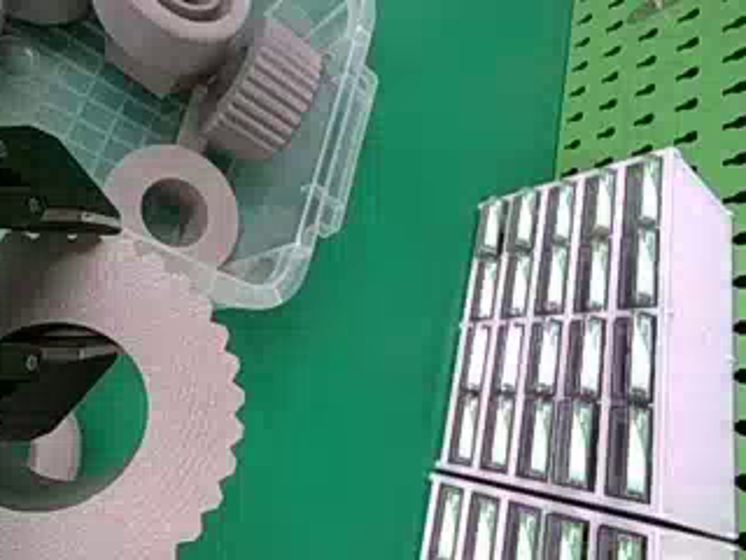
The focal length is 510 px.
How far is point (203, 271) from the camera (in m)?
0.276
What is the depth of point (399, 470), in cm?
52.3
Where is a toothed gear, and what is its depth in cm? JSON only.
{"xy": [266, 87], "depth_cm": 36.2}
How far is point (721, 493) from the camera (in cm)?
44.1
